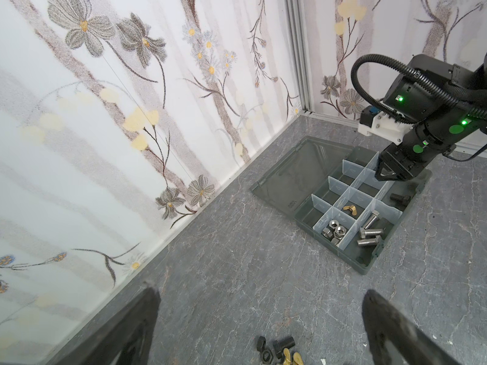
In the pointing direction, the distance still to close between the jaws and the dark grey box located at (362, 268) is 8.9 in.
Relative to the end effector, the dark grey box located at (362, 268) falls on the right.
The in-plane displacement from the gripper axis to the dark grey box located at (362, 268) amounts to 8.1 in to the right and 9.5 in down.
